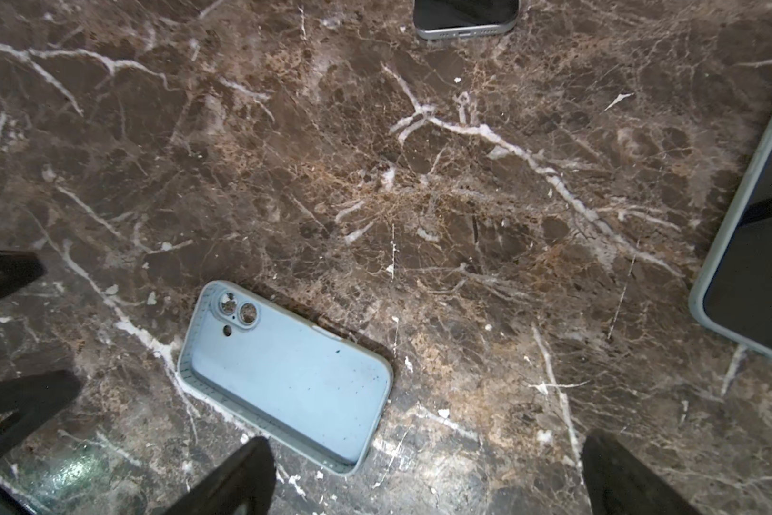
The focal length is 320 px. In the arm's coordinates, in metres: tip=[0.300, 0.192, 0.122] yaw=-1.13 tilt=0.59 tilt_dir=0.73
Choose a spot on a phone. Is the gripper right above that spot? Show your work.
Phone: at (453, 10)
Where the gripper would land: (459, 372)
Gap right in the image ≈ 0.001 m
Gap up in the image ≈ 0.222 m
Image right, in the arm's axes = (cos(yaw), sin(yaw)) = (cos(-1.13), sin(-1.13)) = (0.427, -0.904)
Image up, in the arm's axes = (-sin(yaw), cos(yaw)) = (0.904, 0.427)
Move = gap right * image right + gap up * image up = 0.001 * (0.427, -0.904) + 0.222 * (0.904, 0.427) = (0.201, 0.094) m
New position = tip + move = (0.300, 0.192) + (0.201, 0.094) = (0.501, 0.286) m
Length of the move = sqrt(0.201^2 + 0.094^2) = 0.222 m
Lined up (within 0.02 m)? 0.222 >= 0.02, so no
